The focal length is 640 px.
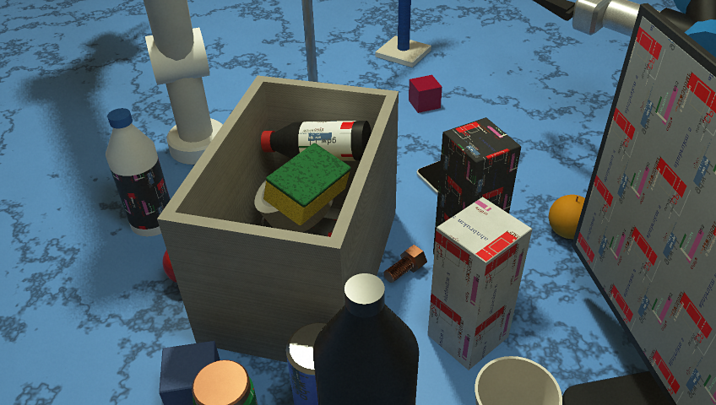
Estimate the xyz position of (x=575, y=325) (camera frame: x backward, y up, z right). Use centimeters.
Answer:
(-83.1, -15.9, 28.2)

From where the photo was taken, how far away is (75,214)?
1.012 m

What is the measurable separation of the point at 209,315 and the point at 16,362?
0.862ft

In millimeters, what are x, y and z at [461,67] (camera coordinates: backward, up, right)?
(-1327, 279, 214)

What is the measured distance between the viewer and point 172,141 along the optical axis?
3.592ft

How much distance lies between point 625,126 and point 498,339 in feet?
0.981

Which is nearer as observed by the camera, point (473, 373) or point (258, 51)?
point (473, 373)

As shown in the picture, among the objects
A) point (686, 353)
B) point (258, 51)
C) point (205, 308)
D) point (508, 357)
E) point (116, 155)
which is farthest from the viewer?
point (258, 51)

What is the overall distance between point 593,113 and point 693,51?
0.657m

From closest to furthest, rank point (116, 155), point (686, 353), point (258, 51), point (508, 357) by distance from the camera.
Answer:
point (686, 353) < point (508, 357) < point (116, 155) < point (258, 51)

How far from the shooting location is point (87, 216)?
3.308 feet

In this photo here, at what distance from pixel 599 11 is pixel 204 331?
26.55 inches

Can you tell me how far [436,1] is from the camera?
1569 millimetres

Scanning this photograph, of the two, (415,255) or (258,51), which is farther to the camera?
(258,51)

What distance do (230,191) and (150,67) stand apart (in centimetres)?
65.8

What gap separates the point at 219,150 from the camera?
772mm

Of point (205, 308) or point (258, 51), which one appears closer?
point (205, 308)

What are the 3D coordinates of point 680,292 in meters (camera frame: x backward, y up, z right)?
(-0.620, -0.087, 0.312)

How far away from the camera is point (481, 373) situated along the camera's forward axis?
0.671 m

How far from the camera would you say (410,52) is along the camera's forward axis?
134.9 centimetres

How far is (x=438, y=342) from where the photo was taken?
81.0cm

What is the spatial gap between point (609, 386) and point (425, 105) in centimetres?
62.3

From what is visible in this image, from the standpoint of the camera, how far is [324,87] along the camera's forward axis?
0.865 m
